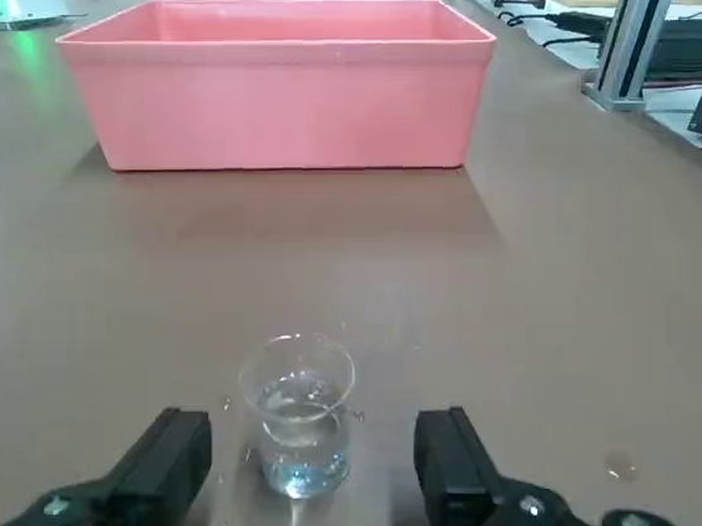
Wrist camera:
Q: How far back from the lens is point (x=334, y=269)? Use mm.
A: About 293 millimeters
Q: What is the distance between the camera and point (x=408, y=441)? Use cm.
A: About 19.6 centimeters
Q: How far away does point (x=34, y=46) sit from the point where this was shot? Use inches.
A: About 31.8 inches
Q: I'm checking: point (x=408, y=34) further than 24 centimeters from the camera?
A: Yep
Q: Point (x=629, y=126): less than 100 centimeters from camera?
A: Yep
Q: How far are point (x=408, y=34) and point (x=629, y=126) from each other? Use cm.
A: About 26.0 centimeters
